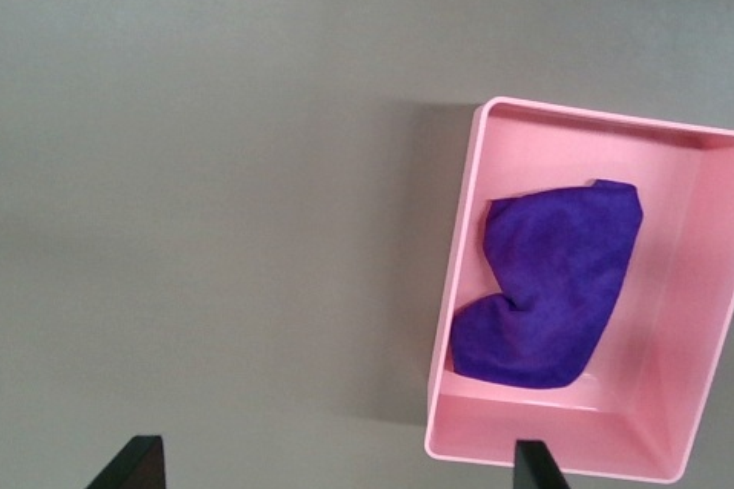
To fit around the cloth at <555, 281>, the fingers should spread 14 cm.
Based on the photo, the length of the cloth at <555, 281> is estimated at 21 cm.
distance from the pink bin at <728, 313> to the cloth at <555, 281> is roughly 14 cm
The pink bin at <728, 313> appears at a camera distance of 50 cm.
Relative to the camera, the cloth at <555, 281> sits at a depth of 55 cm.
